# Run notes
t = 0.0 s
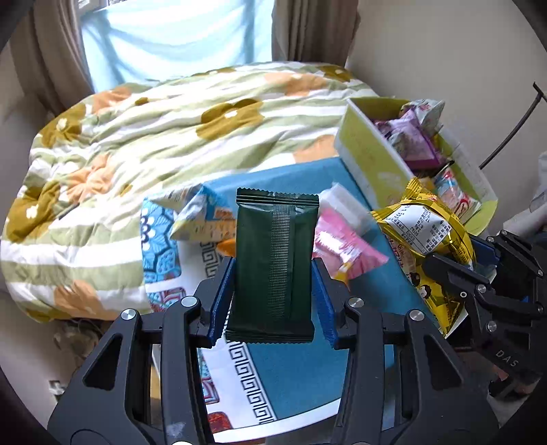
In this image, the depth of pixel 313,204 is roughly 12.0cm.
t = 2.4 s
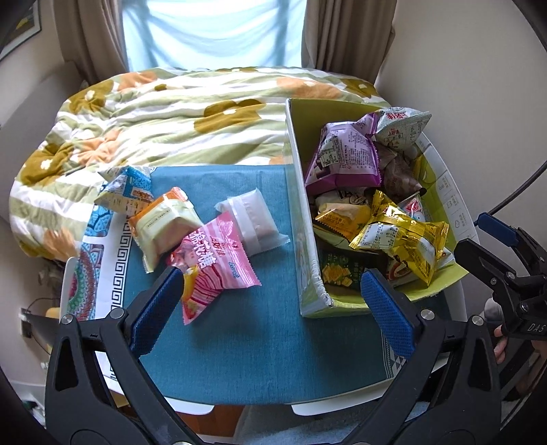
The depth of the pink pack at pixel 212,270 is 23.4cm.
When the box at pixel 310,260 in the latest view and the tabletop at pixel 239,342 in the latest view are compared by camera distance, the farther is the tabletop.
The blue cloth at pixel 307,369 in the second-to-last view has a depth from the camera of 23.3cm.
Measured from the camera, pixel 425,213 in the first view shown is 14.6cm away.
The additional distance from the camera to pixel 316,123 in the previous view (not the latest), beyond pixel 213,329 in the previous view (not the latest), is 71.1cm.
